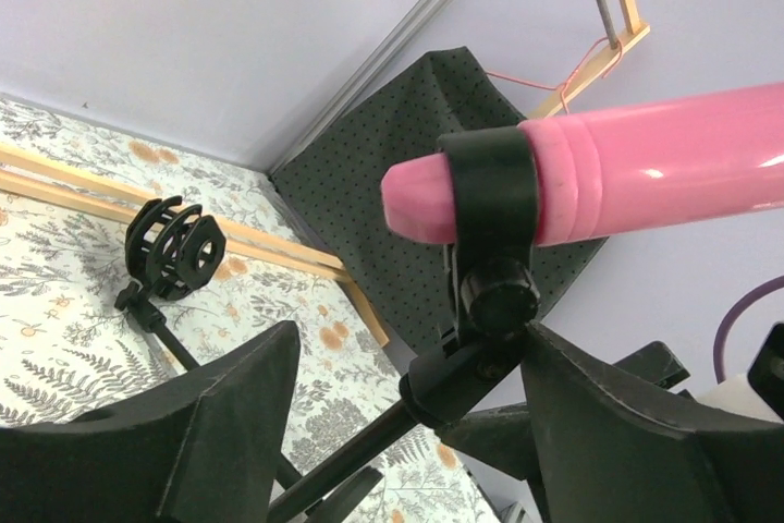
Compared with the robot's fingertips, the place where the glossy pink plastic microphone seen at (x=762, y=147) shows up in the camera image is higher.
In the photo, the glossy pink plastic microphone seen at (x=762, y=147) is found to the right of the gripper.
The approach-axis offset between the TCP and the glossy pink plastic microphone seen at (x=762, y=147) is 11 millimetres.
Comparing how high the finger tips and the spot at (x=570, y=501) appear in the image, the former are higher.
